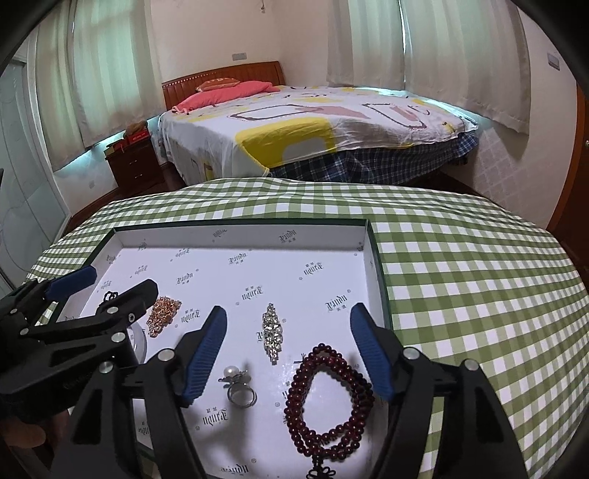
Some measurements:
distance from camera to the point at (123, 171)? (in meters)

About 1.527m

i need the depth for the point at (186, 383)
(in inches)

About 2.5in

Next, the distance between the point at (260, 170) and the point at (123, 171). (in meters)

About 1.891m

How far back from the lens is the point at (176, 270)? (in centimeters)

About 22.3cm

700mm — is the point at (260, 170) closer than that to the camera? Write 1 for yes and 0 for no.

1

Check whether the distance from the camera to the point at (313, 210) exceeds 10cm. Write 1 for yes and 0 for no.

1

